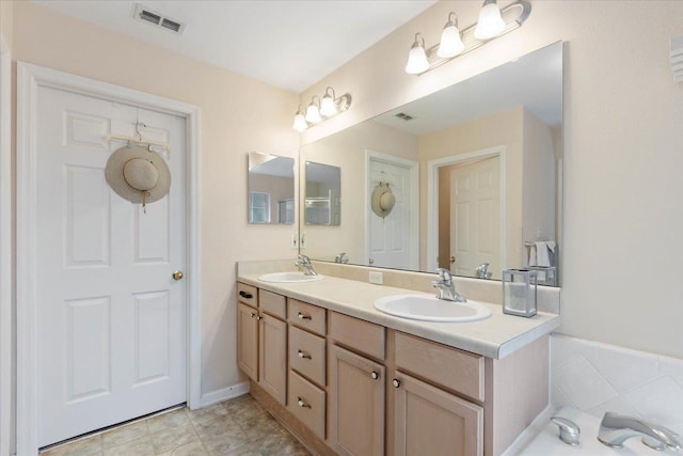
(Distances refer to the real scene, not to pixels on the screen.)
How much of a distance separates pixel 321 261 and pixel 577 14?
1978mm

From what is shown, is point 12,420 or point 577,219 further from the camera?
point 12,420

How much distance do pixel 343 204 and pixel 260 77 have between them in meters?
1.18

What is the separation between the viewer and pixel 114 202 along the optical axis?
1911 millimetres

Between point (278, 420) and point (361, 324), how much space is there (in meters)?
1.19

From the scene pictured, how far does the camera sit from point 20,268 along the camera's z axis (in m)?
1.60

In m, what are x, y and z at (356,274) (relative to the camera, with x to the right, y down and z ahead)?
(0.11, 0.32, 2.14)

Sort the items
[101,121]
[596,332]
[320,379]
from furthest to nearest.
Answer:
[101,121] → [320,379] → [596,332]

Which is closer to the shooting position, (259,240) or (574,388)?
(574,388)

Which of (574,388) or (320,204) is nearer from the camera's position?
(574,388)

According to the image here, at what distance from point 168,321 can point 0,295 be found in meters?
0.83

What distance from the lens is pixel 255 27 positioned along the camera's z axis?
6.06 ft

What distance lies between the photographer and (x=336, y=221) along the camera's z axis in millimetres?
2387

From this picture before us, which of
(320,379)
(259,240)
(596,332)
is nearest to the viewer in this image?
(596,332)

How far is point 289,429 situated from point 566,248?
1789 mm

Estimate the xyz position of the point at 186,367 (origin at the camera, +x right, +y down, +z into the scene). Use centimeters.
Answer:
(-108, 97, 216)

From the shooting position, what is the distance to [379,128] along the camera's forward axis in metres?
2.02

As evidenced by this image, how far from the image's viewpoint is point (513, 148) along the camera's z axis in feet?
4.54

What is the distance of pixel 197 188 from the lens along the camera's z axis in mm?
2139

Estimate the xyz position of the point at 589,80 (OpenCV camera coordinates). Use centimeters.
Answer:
(93, -55, 117)

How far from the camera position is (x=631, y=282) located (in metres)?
1.08

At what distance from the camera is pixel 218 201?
225cm

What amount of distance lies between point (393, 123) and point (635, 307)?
143cm
